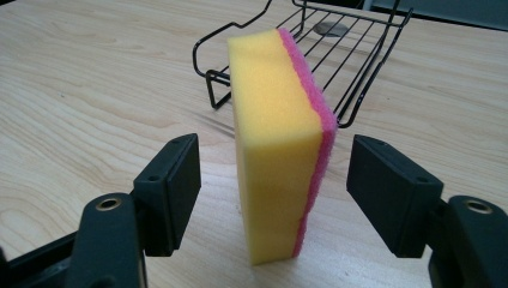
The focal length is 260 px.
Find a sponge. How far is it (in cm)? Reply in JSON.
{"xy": [284, 118], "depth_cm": 8.1}
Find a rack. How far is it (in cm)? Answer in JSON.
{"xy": [346, 40], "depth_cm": 33.9}
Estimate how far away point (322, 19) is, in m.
0.371
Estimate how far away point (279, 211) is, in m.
0.109
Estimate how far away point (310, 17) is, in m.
0.391
